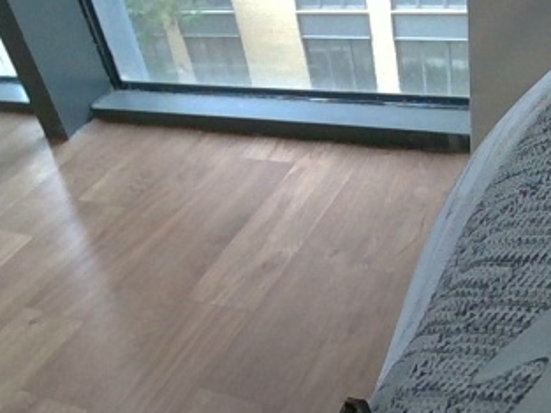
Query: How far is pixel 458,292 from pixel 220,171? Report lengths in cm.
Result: 121 centimetres
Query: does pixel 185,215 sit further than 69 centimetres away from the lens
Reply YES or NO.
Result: YES
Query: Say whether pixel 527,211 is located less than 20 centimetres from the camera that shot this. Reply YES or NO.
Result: YES
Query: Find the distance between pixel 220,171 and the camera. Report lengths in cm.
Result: 130 centimetres
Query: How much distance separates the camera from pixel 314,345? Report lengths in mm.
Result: 861 millimetres
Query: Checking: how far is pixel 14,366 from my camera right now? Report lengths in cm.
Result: 95 centimetres
